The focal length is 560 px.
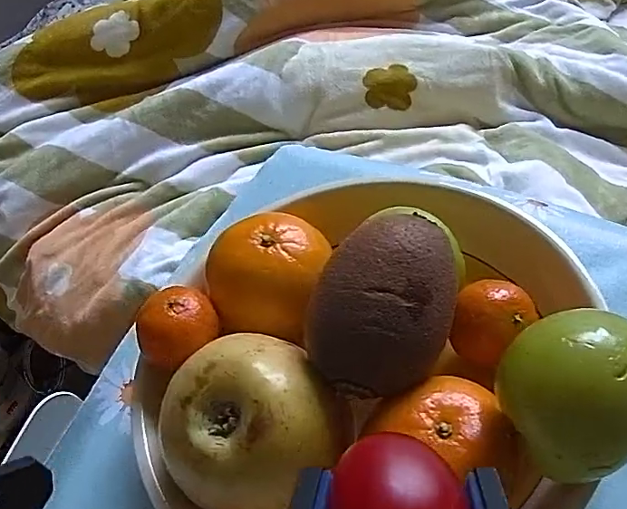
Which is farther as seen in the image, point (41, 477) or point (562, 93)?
point (562, 93)

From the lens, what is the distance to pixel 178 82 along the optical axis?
77.9 centimetres

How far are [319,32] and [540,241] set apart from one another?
0.612 meters

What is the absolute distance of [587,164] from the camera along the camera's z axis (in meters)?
0.551

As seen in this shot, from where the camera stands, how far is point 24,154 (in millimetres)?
731

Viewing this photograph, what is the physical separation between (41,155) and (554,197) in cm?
66.3

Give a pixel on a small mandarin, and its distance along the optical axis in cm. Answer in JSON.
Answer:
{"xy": [178, 329], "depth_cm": 21.8}

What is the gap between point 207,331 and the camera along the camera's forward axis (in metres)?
0.222

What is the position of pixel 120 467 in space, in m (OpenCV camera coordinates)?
(-0.095, 0.098, 0.242)

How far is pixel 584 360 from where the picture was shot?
0.450 feet

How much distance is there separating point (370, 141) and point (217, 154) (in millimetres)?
191

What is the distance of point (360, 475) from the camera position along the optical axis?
0.341 feet

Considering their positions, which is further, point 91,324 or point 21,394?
point 21,394

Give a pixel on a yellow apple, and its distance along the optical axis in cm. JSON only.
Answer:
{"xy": [246, 425], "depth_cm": 17.1}

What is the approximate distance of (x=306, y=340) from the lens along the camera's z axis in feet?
0.625

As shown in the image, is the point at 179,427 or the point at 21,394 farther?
the point at 21,394

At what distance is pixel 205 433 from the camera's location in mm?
176

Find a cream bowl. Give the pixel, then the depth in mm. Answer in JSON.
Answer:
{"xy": [573, 261], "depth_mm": 216}

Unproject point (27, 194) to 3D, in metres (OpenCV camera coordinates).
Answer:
(-0.397, -0.096, 0.700)

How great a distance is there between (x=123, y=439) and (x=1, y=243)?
0.583m

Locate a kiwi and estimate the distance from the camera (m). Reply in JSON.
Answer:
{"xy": [382, 306], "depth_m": 0.176}
